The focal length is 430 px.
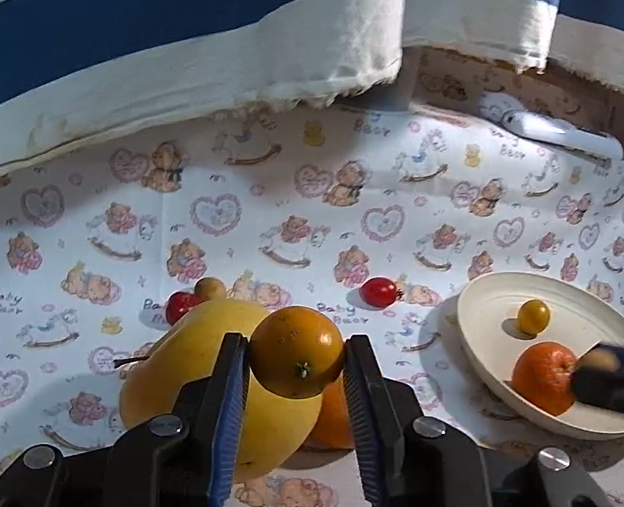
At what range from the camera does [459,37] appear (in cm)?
24.2

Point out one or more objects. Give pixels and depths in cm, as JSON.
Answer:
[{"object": "white cloth", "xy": [32, 258], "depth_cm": 27.7}, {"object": "striped fabric", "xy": [128, 3], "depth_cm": 18.3}]

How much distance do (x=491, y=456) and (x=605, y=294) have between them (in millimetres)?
472

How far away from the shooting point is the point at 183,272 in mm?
315

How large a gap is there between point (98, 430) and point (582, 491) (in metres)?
0.224

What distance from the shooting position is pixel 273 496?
0.185 metres

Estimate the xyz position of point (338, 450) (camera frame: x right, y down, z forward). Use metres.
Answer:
(0.015, 0.108, 0.216)

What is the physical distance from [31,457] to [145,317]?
0.237 m

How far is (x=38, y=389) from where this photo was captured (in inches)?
8.22

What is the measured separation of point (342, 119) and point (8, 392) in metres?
0.291

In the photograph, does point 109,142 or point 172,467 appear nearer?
point 172,467

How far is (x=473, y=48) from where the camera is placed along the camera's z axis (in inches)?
9.49

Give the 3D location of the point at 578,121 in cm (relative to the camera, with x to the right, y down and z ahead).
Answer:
(34.7, -16.6, 45.1)

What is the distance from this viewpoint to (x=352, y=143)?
29.8 cm

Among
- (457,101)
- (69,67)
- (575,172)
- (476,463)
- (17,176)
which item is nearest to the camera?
(476,463)

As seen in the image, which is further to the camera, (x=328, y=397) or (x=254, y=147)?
(x=254, y=147)

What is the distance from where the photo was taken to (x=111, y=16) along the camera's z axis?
18.4 cm

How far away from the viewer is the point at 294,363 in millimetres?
110
